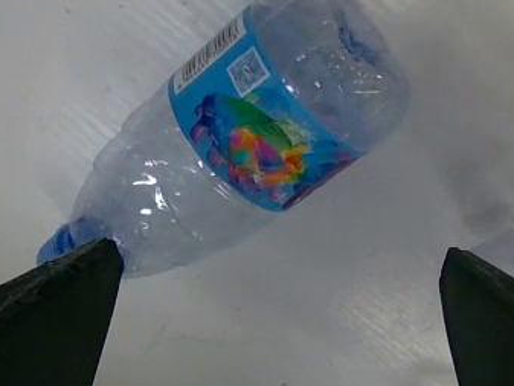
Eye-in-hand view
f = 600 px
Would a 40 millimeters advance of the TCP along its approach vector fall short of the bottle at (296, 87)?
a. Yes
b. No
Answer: a
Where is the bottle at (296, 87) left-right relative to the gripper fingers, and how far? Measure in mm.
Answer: 4 millimeters right
